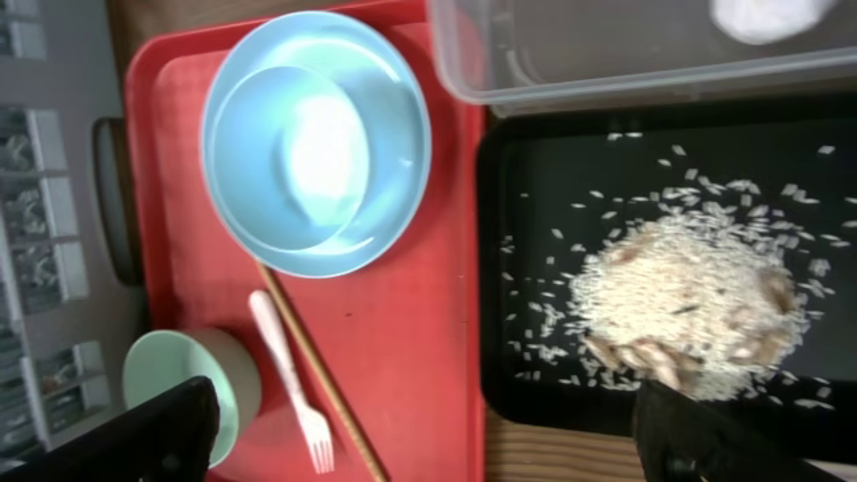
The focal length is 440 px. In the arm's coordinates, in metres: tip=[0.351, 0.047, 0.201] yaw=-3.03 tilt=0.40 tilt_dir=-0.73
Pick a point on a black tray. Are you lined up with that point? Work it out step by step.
Black tray: at (552, 159)
Going straight down, the gripper lands at: (511, 253)
Error right in the image ≈ 0.025 m
Error up in the image ≈ 0.062 m
Image right, in the arm's axes = (cos(yaw), sin(yaw)) = (cos(-3.03), sin(-3.03)) = (-0.994, -0.111)
Image up, in the arm's axes = (-sin(yaw), cos(yaw)) = (0.111, -0.994)
Move = error right · image right + error up · image up = 0.025 · (-0.994, -0.111) + 0.062 · (0.111, -0.994) = (-0.018, -0.064) m
Target = tip + move = (0.351, 0.047) + (-0.018, -0.064) = (0.333, -0.017) m
Distance to move = √((-0.018)² + (-0.064)²) = 0.066 m
Lined up (within 0.02 m)? 0.066 ≥ 0.02, so no
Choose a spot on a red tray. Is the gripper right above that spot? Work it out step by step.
Red tray: at (388, 315)
Going straight down, the gripper lands at: (511, 253)
Error right in the image ≈ -0.089 m
Error up in the image ≈ -0.052 m
Image right, in the arm's axes = (cos(yaw), sin(yaw)) = (cos(-3.03), sin(-3.03)) = (-0.994, -0.111)
Image up, in the arm's axes = (-sin(yaw), cos(yaw)) = (0.111, -0.994)
Move = error right · image right + error up · image up = -0.089 · (-0.994, -0.111) + (-0.052) · (0.111, -0.994) = (0.083, 0.062) m
Target = tip + move = (0.351, 0.047) + (0.083, 0.062) = (0.434, 0.109) m
Distance to move = √(0.083² + 0.062²) = 0.104 m
Lined up (within 0.02 m)? 0.104 ≥ 0.02, so no
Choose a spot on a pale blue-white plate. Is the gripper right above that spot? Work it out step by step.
Pale blue-white plate: at (323, 42)
Going straight down, the gripper lands at: (511, 253)
Error right in the image ≈ -0.130 m
Error up in the image ≈ 0.143 m
Image right, in the arm's axes = (cos(yaw), sin(yaw)) = (cos(-3.03), sin(-3.03)) = (-0.994, -0.111)
Image up, in the arm's axes = (-sin(yaw), cos(yaw)) = (0.111, -0.994)
Move = error right · image right + error up · image up = -0.130 · (-0.994, -0.111) + 0.143 · (0.111, -0.994) = (0.145, -0.128) m
Target = tip + move = (0.351, 0.047) + (0.145, -0.128) = (0.496, -0.081) m
Distance to move = √(0.145² + (-0.128)²) = 0.193 m
Lined up (within 0.02 m)? 0.193 ≥ 0.02, so no
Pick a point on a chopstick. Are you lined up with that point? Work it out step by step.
Chopstick: at (299, 334)
Going straight down, the gripper lands at: (511, 253)
Error right in the image ≈ -0.166 m
Error up in the image ≈ -0.074 m
Image right, in the arm's axes = (cos(yaw), sin(yaw)) = (cos(-3.03), sin(-3.03)) = (-0.994, -0.111)
Image up, in the arm's axes = (-sin(yaw), cos(yaw)) = (0.111, -0.994)
Move = error right · image right + error up · image up = -0.166 · (-0.994, -0.111) + (-0.074) · (0.111, -0.994) = (0.157, 0.092) m
Target = tip + move = (0.351, 0.047) + (0.157, 0.092) = (0.508, 0.139) m
Distance to move = √(0.157² + 0.092²) = 0.182 m
Lined up (within 0.02 m)? 0.182 ≥ 0.02, so no
